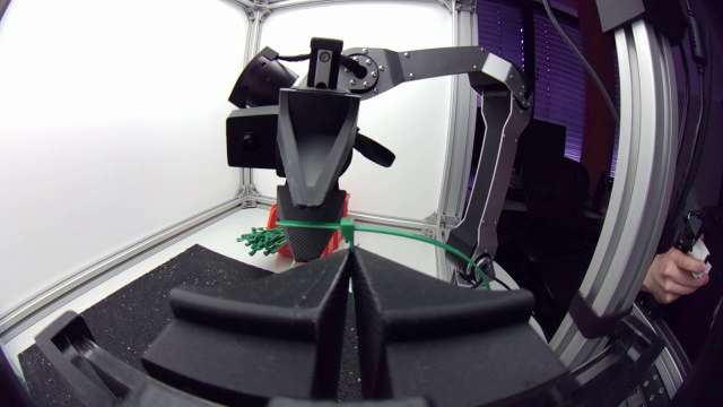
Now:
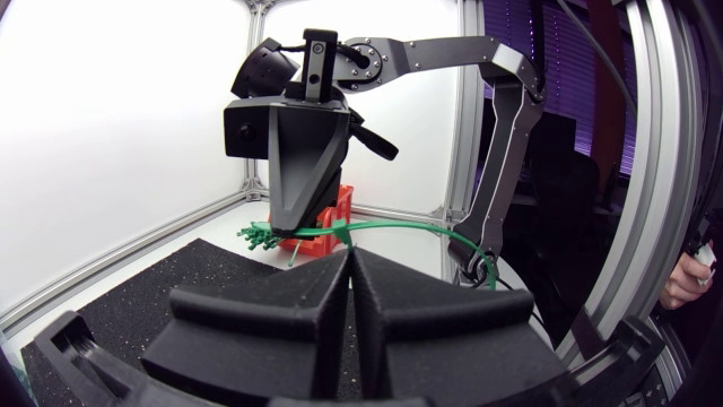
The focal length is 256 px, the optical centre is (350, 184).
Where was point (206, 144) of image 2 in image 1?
[203, 151]
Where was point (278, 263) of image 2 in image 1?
[277, 269]
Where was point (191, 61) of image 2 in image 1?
[190, 67]
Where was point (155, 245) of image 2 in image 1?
[153, 251]
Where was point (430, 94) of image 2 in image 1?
[425, 104]
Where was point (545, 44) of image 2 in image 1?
[535, 53]
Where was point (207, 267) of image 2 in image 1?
[206, 272]
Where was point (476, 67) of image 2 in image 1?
[466, 76]
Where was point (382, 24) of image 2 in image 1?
[378, 34]
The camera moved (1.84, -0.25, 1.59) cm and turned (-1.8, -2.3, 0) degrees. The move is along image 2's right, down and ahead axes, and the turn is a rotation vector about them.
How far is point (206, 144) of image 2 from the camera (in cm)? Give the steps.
In image 1: (203, 151)
Lens distortion: too large to triangulate
Depth ≈ 71.9 cm
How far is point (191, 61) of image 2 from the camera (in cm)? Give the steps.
In image 1: (190, 67)
Lens distortion: too large to triangulate
Depth ≈ 58.3 cm
